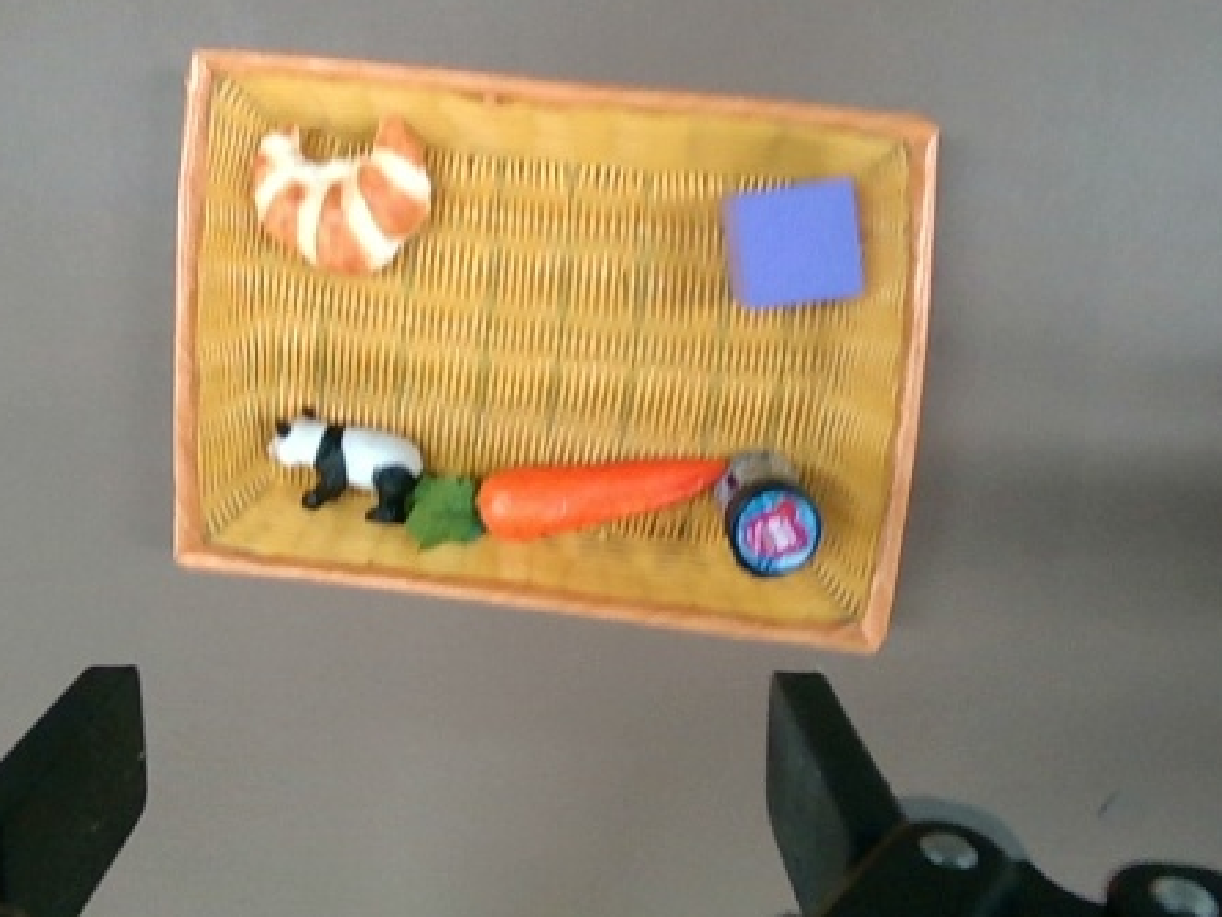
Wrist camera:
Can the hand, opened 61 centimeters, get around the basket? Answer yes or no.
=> yes
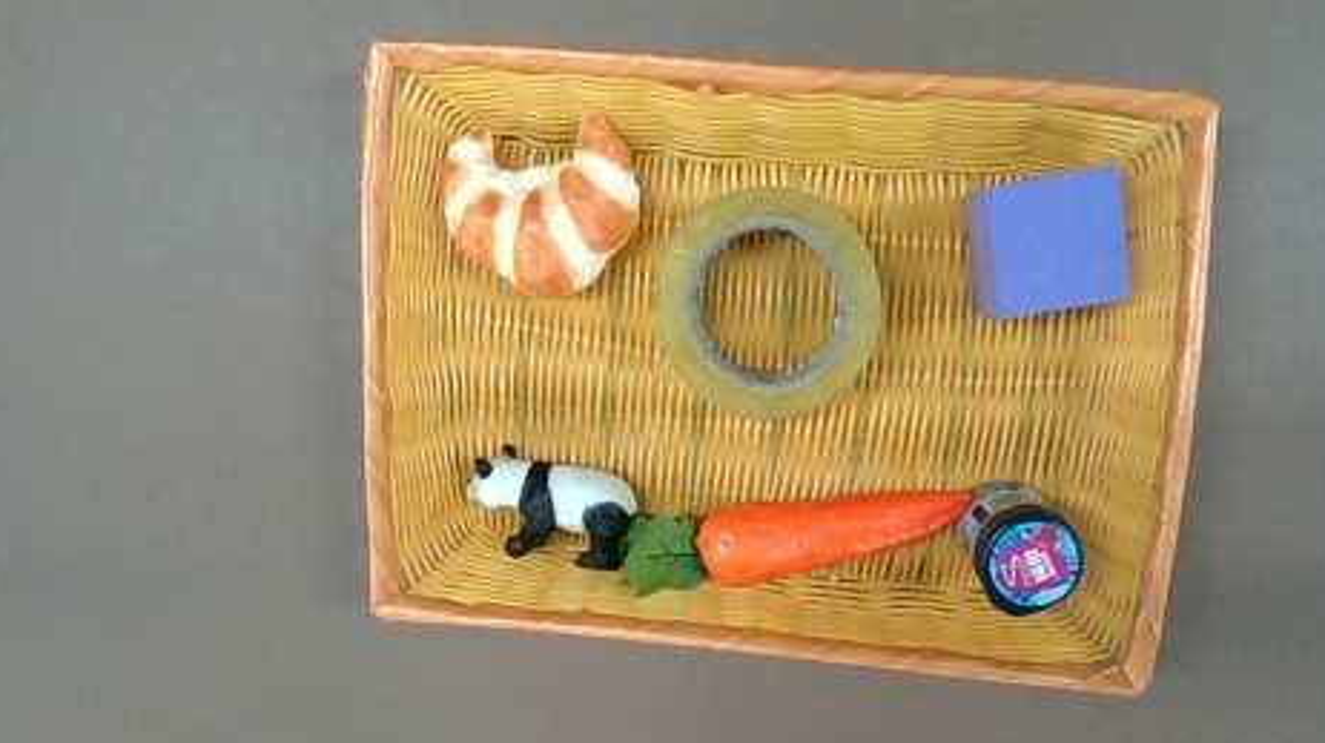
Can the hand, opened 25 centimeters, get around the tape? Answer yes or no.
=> yes
